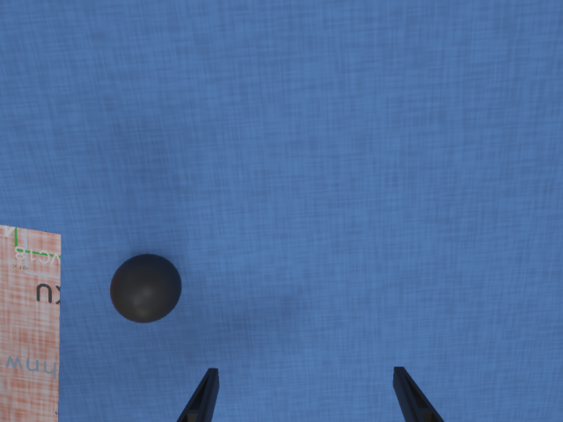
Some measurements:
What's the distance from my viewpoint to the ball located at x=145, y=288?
21.8 cm
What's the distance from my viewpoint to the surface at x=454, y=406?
29.0 cm
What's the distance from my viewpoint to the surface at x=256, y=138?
23.1 cm
